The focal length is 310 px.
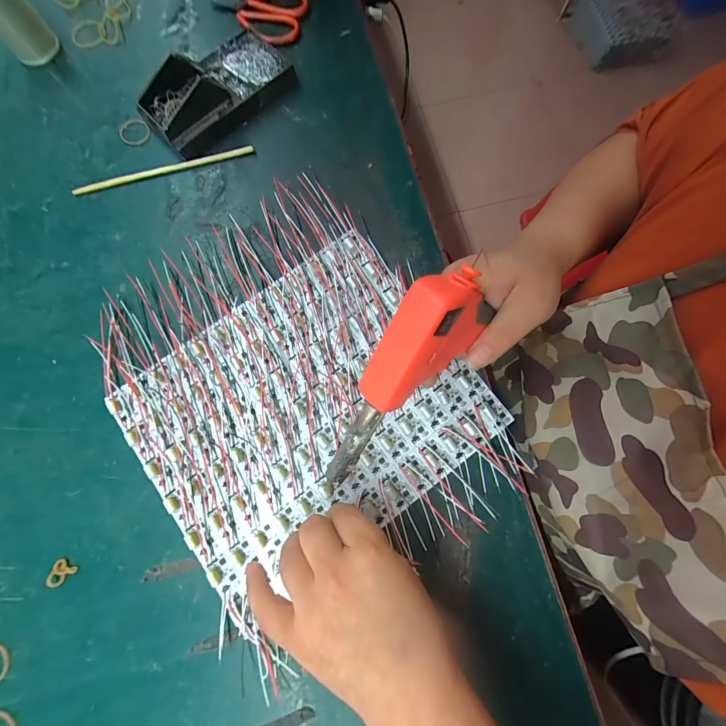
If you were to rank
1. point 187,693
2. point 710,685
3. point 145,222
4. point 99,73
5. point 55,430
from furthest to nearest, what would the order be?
point 99,73, point 145,222, point 55,430, point 187,693, point 710,685

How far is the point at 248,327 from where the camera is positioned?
0.30m

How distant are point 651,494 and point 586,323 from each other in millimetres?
125

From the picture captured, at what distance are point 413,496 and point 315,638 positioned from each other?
12.6 centimetres

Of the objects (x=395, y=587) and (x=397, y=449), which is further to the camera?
(x=397, y=449)

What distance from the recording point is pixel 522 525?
27.2 centimetres

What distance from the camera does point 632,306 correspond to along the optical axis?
21.5 cm

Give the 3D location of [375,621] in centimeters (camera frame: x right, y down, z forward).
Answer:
(0.7, 14.6, 17.8)

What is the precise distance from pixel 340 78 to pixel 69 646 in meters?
0.65

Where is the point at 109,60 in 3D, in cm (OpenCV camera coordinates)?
(-30.5, -36.3, 37.8)

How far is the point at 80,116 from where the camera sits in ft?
1.19

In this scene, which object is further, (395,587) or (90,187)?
(90,187)

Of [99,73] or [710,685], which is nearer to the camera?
[710,685]

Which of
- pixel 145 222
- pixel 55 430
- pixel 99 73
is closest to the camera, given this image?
pixel 55 430

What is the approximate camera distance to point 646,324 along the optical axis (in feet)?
0.68

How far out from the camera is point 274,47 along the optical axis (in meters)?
0.36

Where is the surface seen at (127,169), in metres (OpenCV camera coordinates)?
(-0.257, -0.211, 0.343)

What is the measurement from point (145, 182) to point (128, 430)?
0.855 ft

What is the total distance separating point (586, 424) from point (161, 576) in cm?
37.1

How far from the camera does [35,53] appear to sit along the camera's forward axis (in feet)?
1.24

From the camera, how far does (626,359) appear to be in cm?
21.7

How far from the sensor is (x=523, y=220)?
1.19 metres

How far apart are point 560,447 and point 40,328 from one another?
0.50 m
